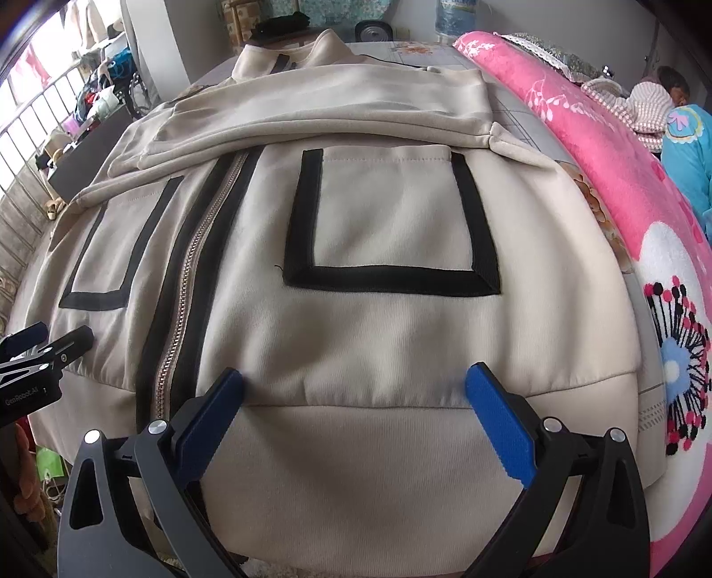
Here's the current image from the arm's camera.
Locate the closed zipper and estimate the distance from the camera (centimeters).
(192, 276), 14.0 centimeters
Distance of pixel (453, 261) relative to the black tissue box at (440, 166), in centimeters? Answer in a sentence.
I'd need a view that shows the black tissue box, and this one doesn't.
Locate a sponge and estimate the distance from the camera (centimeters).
I can't find the sponge in this picture.
